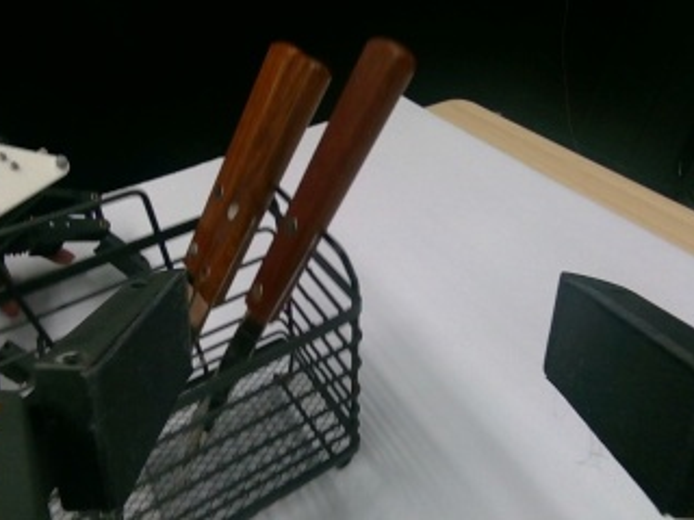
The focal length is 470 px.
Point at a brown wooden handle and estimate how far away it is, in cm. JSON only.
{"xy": [384, 68], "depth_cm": 12.6}
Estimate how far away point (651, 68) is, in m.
1.24
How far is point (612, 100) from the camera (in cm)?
134.5
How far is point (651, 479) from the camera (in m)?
0.07
